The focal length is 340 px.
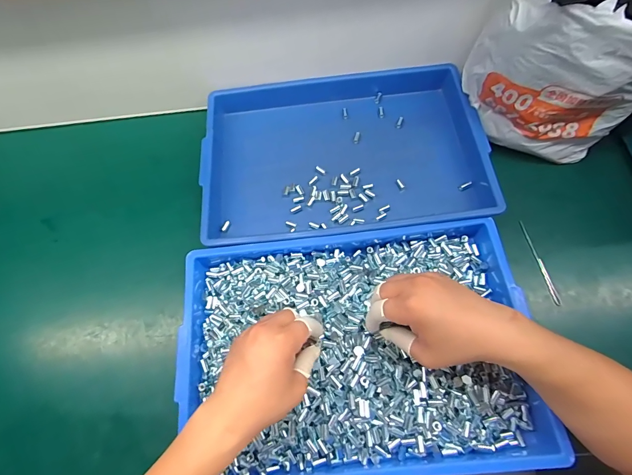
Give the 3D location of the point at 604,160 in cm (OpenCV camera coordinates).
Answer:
(44.0, -11.7, 51.3)

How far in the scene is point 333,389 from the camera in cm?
39.3

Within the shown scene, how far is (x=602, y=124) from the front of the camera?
1.530 ft

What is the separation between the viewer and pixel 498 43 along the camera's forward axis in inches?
16.76

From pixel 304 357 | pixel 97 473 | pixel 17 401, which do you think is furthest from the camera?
pixel 17 401

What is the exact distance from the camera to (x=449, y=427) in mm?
373

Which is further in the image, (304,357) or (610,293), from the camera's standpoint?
(610,293)

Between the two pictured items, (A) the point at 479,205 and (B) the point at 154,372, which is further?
(A) the point at 479,205

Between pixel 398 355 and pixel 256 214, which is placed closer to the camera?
pixel 398 355

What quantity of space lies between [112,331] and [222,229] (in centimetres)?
21.0

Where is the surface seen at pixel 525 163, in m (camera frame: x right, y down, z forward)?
(0.324, -0.115, 0.522)

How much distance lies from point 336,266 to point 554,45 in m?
0.37

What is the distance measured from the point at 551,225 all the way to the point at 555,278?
8.1 centimetres

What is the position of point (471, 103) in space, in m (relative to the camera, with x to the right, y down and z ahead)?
(0.245, -0.211, 0.530)

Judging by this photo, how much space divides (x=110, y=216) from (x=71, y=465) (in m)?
0.35

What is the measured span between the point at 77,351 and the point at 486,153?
646 millimetres

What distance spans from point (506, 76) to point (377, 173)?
0.677ft

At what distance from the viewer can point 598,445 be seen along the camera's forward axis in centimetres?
33.2

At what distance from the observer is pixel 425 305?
12.76 inches

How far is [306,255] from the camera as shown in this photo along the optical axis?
0.48 metres

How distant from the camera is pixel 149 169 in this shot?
596 millimetres

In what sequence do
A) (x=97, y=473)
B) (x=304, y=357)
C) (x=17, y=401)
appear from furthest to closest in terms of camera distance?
(x=17, y=401)
(x=97, y=473)
(x=304, y=357)

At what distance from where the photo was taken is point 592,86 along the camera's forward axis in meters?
0.41
